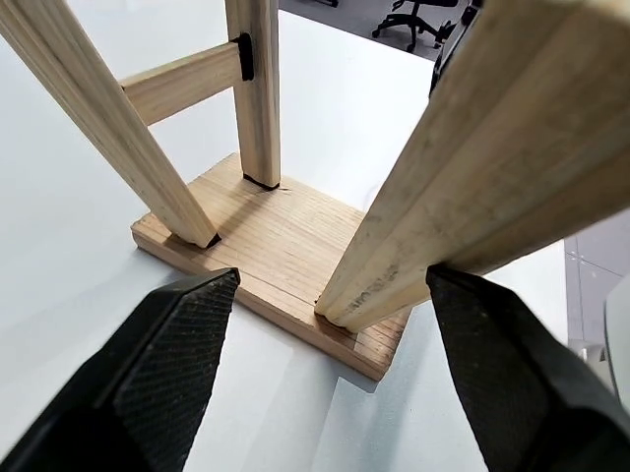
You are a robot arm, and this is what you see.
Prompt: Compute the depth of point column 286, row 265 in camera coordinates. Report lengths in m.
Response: Looks like 0.241 m.

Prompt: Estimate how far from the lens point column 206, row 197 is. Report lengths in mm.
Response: 275 mm.

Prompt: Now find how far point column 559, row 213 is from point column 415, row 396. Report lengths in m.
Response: I get 0.192 m.

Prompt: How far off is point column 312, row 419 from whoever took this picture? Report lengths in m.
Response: It's 0.203 m away.

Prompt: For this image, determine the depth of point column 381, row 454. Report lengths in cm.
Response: Approximately 19.7 cm.

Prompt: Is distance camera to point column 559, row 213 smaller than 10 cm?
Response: Yes.

